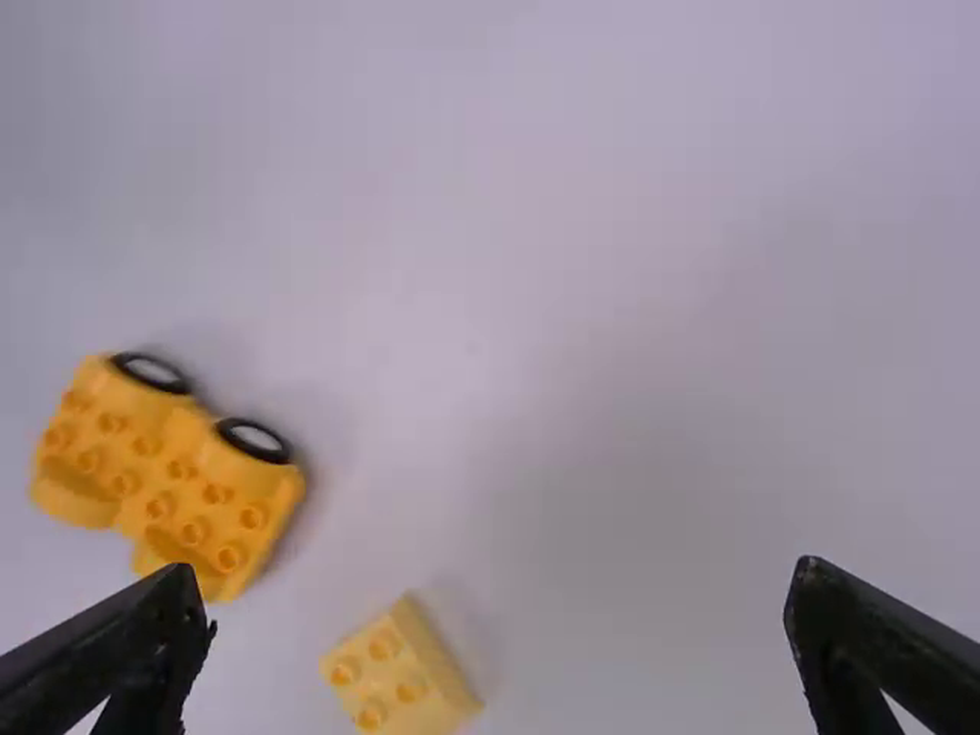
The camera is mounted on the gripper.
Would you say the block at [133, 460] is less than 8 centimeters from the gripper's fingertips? nope
